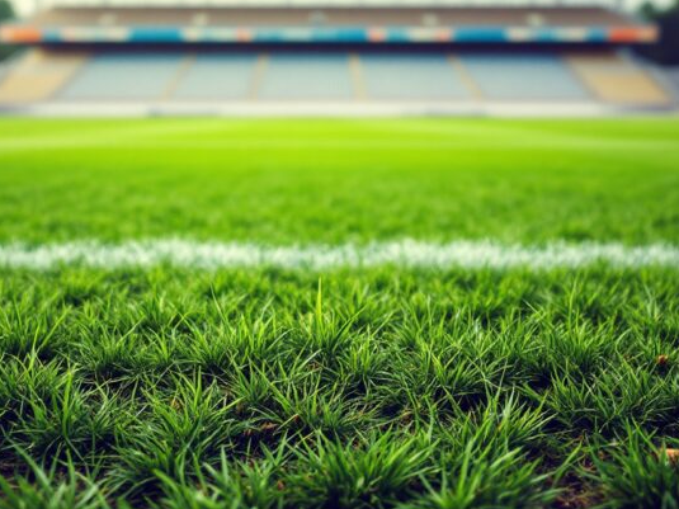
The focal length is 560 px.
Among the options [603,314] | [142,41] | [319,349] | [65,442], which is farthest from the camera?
[142,41]

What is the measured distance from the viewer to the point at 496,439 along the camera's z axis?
0.96 metres

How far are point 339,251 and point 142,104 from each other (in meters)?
33.6

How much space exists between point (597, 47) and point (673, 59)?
11.9 metres

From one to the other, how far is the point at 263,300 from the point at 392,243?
3.44 ft

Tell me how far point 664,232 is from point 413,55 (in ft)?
132

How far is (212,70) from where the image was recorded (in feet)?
122

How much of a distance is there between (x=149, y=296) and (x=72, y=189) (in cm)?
322

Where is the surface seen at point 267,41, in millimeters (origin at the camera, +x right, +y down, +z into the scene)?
(-4931, -14296, 38094)

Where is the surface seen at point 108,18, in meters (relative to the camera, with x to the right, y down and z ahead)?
(-15.97, -16.26, 38.33)

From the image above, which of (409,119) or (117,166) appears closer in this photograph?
(117,166)

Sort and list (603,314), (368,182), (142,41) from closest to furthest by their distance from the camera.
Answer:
1. (603,314)
2. (368,182)
3. (142,41)

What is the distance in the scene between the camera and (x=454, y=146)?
10165 millimetres

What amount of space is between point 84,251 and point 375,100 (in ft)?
109

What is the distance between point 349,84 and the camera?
117 ft

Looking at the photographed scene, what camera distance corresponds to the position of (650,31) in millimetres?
37927

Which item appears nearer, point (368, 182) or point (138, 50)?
point (368, 182)

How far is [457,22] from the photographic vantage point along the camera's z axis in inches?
1545

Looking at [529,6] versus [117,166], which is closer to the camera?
[117,166]

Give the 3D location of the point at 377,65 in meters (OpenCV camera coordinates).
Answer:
(2.45, -12.56, 38.25)

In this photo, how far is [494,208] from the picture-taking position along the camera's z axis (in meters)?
3.63

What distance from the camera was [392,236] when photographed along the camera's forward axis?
275cm

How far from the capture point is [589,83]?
3652cm
